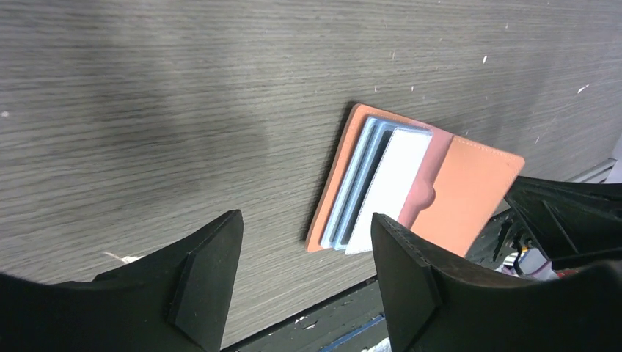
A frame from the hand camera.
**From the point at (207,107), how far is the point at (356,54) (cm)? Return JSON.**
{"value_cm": 8.8}

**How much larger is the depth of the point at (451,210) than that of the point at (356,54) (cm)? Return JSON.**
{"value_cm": 7.4}

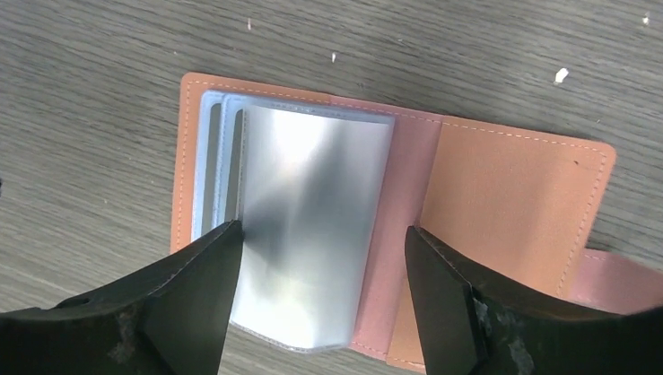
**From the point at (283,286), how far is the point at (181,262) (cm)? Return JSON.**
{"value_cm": 4.4}

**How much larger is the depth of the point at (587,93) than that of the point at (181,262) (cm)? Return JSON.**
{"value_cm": 3.3}

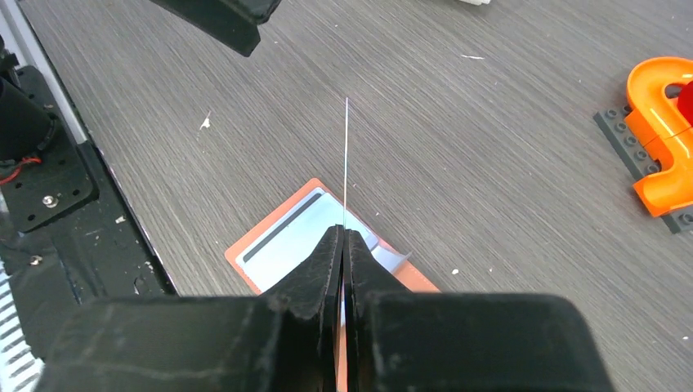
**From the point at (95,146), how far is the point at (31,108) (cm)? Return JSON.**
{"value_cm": 5.6}

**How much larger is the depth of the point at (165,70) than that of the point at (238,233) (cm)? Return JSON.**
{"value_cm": 8.2}

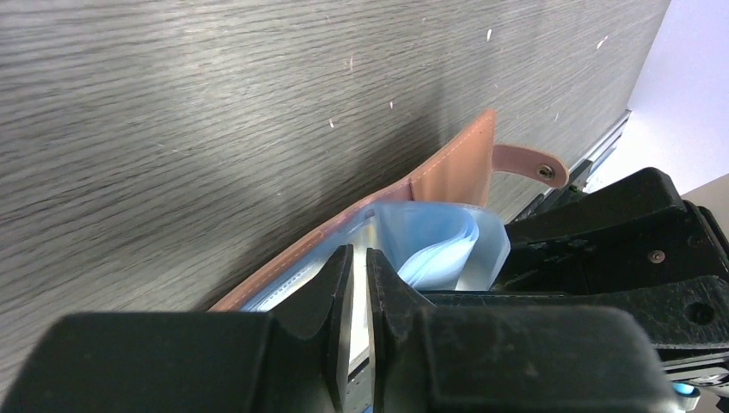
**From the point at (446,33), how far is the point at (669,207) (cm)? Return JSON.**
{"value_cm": 11.9}

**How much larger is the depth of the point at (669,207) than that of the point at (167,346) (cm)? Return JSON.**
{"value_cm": 11.5}

